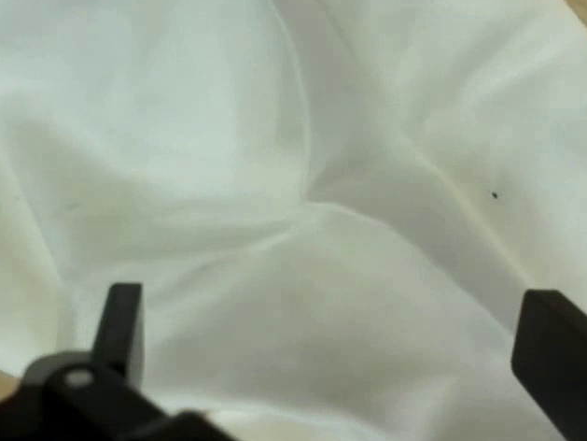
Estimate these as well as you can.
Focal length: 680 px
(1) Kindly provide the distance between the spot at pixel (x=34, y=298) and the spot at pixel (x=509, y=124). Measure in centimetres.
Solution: Measured point to point, the spot at pixel (x=34, y=298) and the spot at pixel (x=509, y=124) are 19.0 centimetres apart.
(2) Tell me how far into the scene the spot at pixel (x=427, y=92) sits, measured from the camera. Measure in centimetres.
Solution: The spot at pixel (x=427, y=92) lies at roughly 25.6 centimetres from the camera.
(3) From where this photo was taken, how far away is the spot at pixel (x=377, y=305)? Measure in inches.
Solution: In this image, the depth of the spot at pixel (x=377, y=305) is roughly 9.0 inches.
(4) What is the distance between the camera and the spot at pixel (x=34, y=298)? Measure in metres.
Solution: The z-distance from the camera to the spot at pixel (x=34, y=298) is 0.266 metres.
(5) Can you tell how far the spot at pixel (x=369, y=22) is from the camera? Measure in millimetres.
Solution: The spot at pixel (x=369, y=22) appears at a camera distance of 249 millimetres.
